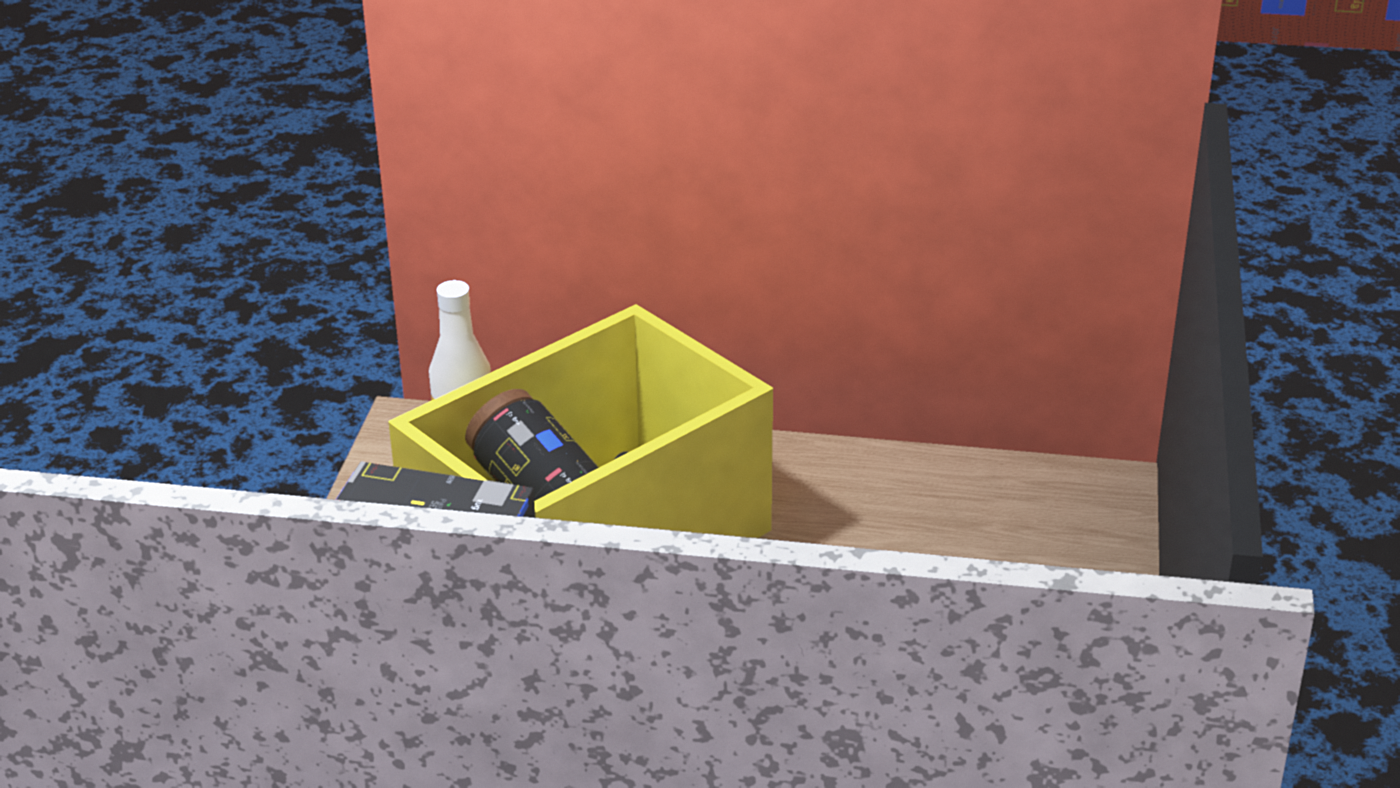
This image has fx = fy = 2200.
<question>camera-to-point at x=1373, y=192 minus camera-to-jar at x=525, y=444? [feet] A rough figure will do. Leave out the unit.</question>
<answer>7</answer>
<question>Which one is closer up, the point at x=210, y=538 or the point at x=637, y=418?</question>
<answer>point at x=210, y=538</answer>
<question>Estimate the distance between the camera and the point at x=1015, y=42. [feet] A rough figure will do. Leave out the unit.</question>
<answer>7</answer>
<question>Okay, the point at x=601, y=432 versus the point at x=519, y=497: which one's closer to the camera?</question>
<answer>point at x=519, y=497</answer>
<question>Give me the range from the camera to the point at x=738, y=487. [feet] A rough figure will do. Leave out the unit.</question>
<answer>7</answer>
